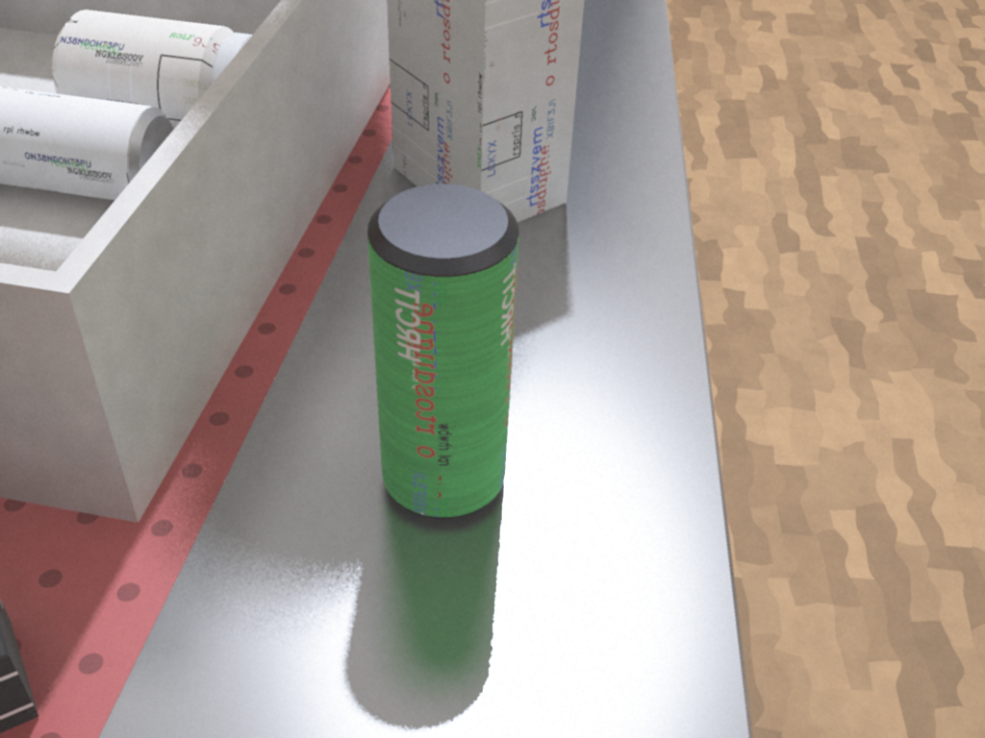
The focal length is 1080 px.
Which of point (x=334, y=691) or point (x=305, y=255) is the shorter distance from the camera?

Point (x=334, y=691).

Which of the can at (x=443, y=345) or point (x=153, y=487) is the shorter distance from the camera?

The can at (x=443, y=345).

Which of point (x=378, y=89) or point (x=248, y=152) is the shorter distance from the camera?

Point (x=248, y=152).

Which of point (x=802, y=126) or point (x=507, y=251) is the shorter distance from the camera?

Point (x=507, y=251).

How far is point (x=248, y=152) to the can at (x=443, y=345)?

Approx. 18 centimetres.

